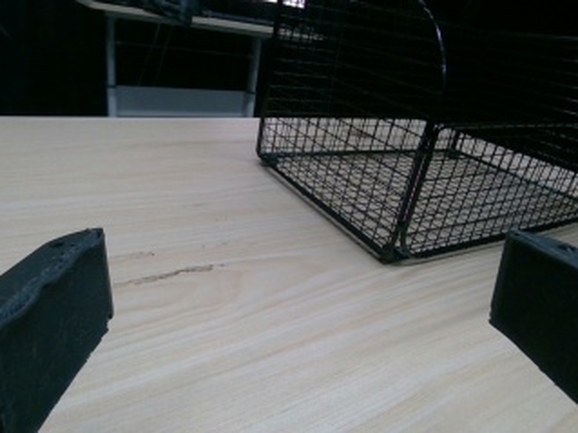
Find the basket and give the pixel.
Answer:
(426,180)

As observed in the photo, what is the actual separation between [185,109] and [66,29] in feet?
2.515

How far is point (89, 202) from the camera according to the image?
0.298 meters

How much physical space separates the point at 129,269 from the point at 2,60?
2.196 meters

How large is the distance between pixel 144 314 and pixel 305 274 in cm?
10.3

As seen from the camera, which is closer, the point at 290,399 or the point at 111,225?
the point at 290,399

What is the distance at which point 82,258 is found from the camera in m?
0.075

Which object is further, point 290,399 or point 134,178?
point 134,178

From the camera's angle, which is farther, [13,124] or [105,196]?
[13,124]

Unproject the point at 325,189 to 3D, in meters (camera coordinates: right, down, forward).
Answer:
(0.035, -0.026, 0.388)

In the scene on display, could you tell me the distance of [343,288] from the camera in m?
0.250

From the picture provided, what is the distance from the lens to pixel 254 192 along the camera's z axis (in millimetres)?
359

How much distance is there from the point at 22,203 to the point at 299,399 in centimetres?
24.5

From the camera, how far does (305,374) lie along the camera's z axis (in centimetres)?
18.4

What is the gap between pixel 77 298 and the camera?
73 millimetres

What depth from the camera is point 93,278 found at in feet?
0.258

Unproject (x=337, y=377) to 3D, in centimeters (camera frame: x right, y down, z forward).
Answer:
(2.3, 7.6, 18.5)

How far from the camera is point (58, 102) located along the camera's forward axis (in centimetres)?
214.3
